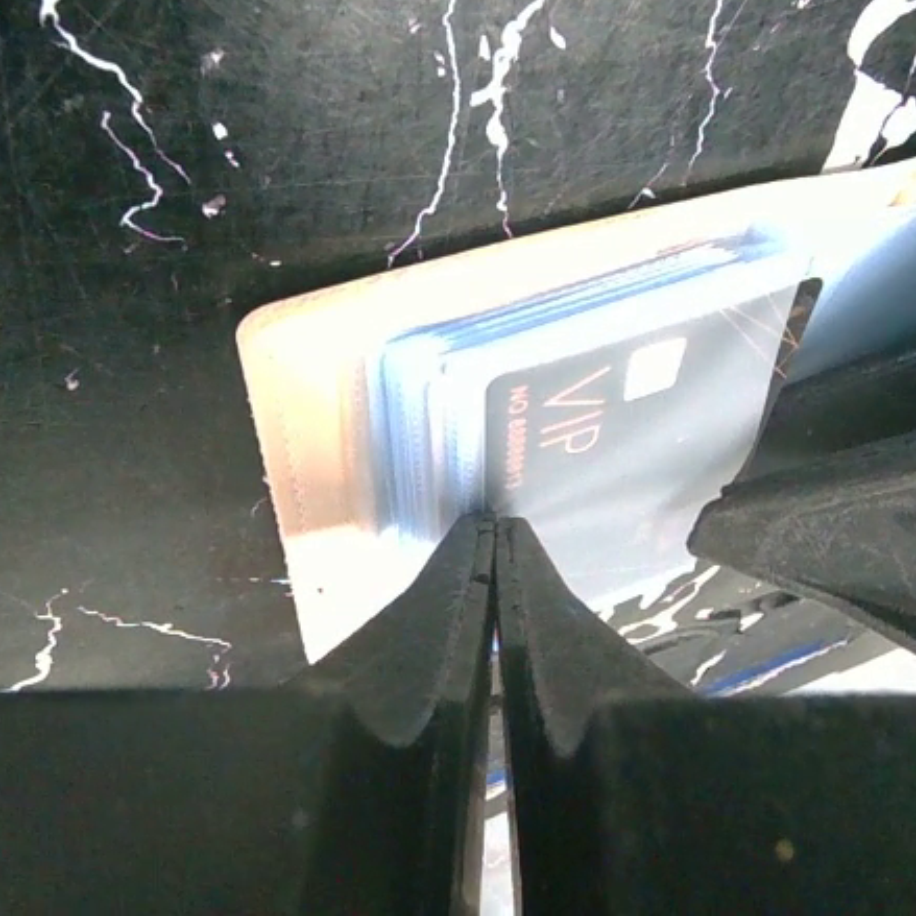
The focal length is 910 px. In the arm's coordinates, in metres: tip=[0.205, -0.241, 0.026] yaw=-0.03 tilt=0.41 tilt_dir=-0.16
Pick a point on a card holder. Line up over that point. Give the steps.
Card holder: at (309, 416)
Going straight down, the gripper lands at: (457, 466)
Error right in the picture ~ -0.023 m
Error up in the picture ~ 0.030 m
Picture right, in the arm's axes = (cos(yaw), sin(yaw)) = (cos(-0.03), sin(-0.03)) = (1.000, -0.030)
Picture up, in the arm's axes = (-sin(yaw), cos(yaw)) = (0.030, 1.000)
Move = error right * picture right + error up * picture up = -0.023 * (1.000, -0.030) + 0.030 * (0.030, 1.000) = (-0.022, 0.031) m
New position = tip + move = (0.205, -0.241) + (-0.022, 0.031) = (0.183, -0.210) m
Distance to move = sqrt((-0.022)**2 + 0.031**2) = 0.038 m
Lined up to begin with (within 0.02 m)? 0.038 >= 0.02, so no
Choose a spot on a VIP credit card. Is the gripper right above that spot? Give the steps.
VIP credit card: at (585, 437)
Going straight down, the gripper lands at: (457, 466)
Error right in the picture ~ 0.017 m
Error up in the picture ~ 0.016 m
Picture right, in the arm's axes = (cos(yaw), sin(yaw)) = (cos(-0.03), sin(-0.03)) = (1.000, -0.030)
Picture up, in the arm's axes = (-sin(yaw), cos(yaw)) = (0.030, 1.000)
Move = error right * picture right + error up * picture up = 0.017 * (1.000, -0.030) + 0.016 * (0.030, 1.000) = (0.017, 0.015) m
New position = tip + move = (0.205, -0.241) + (0.017, 0.015) = (0.222, -0.226) m
Distance to move = sqrt(0.017**2 + 0.015**2) = 0.023 m
Lined up (within 0.02 m)? 0.023 >= 0.02, so no
